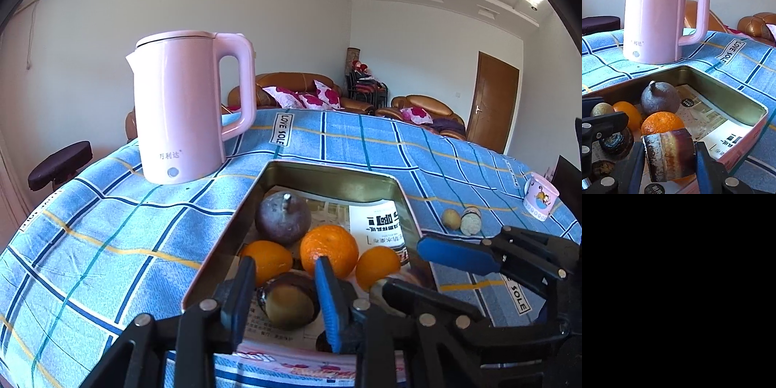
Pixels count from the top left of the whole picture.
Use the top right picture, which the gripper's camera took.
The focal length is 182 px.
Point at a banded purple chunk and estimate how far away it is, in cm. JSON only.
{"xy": [668, 154], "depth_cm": 10.8}
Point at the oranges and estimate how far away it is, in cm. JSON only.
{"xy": [662, 122], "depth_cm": 18.0}
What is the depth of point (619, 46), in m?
0.443
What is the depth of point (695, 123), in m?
0.235
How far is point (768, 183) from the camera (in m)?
0.157
